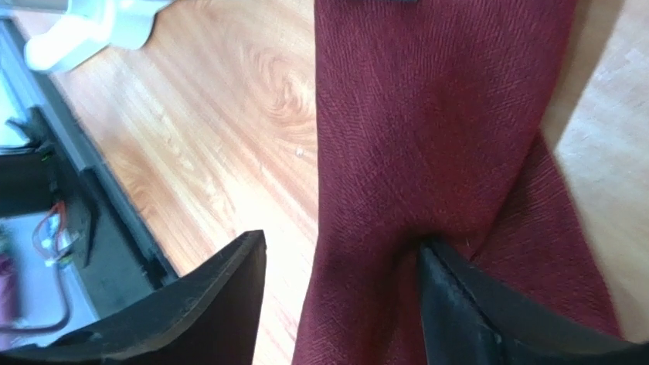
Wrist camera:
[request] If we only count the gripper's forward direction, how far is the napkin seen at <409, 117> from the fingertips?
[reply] 2 cm
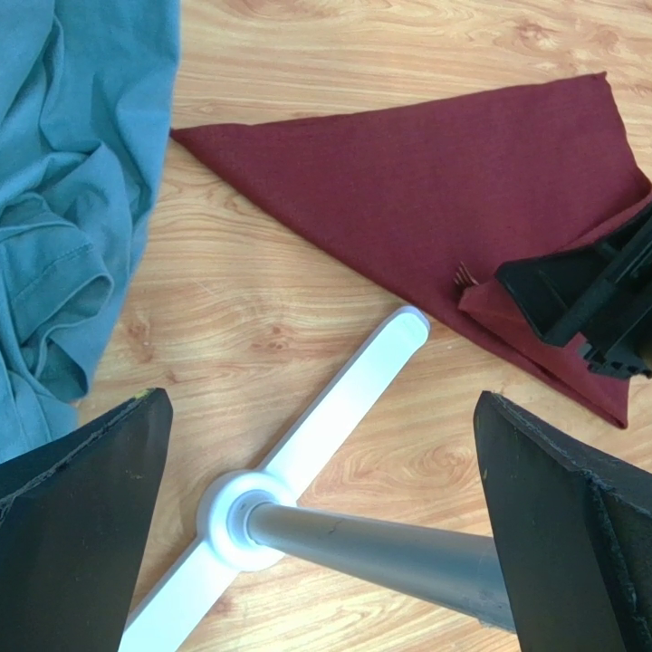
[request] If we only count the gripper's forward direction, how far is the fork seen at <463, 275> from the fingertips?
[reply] 27 cm
